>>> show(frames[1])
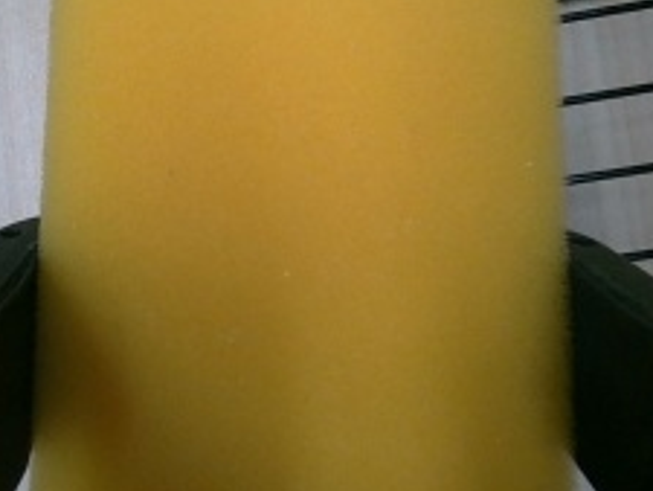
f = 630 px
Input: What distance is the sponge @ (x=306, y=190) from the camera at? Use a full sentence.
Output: The sponge @ (x=306, y=190) is at a depth of 2.7 in.
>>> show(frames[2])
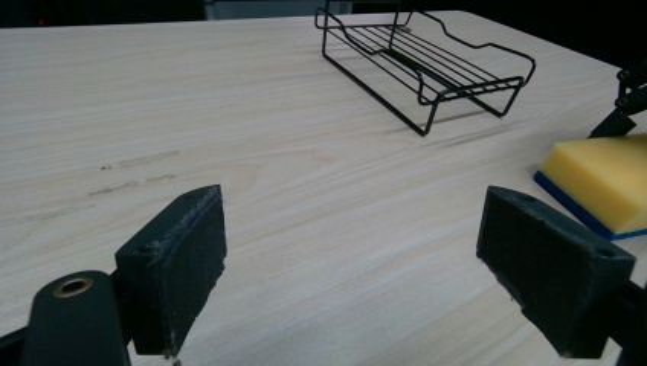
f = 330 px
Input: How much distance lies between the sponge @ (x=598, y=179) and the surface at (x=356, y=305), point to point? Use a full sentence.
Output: Between the sponge @ (x=598, y=179) and the surface at (x=356, y=305), the distance is 7.2 in.
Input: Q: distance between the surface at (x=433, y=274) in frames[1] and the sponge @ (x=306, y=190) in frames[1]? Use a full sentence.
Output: Taking depth into account, the surface at (x=433, y=274) in frames[1] and the sponge @ (x=306, y=190) in frames[1] are 0.7 in apart.
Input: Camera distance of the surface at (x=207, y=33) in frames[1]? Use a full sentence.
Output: Measured from the camera, the surface at (x=207, y=33) in frames[1] is 2.7 in away.
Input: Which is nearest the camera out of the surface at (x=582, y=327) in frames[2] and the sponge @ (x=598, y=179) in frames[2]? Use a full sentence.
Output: The surface at (x=582, y=327) in frames[2] and the sponge @ (x=598, y=179) in frames[2] differ in depth, and the closer of them is the surface at (x=582, y=327) in frames[2].
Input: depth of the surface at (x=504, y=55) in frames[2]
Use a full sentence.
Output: From where the picture was taken, the surface at (x=504, y=55) in frames[2] is about 18.8 in away.
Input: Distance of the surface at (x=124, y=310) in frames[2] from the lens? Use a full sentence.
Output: The distance from the camera to the surface at (x=124, y=310) in frames[2] is 2.5 in.
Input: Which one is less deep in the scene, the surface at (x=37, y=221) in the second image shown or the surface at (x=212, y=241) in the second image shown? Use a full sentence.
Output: Of the surface at (x=212, y=241) in the second image shown and the surface at (x=37, y=221) in the second image shown, the one nearer the lens is the surface at (x=212, y=241) in the second image shown.
